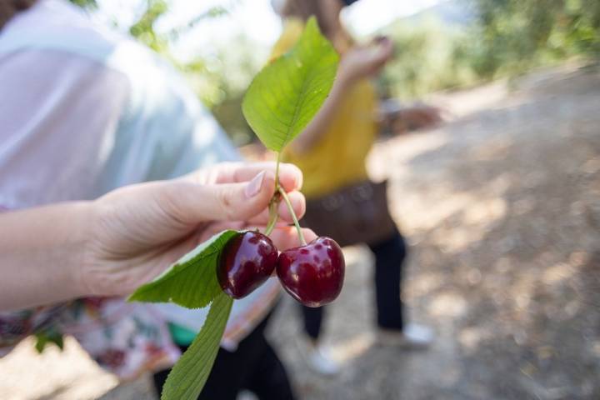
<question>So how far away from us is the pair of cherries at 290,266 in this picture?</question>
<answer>0.212 m</answer>
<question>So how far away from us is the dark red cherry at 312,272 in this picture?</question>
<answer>0.208 m</answer>
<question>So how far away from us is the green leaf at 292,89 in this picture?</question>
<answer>0.214 m</answer>
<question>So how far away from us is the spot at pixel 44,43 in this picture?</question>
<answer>0.319 m</answer>
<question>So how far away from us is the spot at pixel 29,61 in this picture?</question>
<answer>0.313 m</answer>
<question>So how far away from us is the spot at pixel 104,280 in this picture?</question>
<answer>0.305 m</answer>
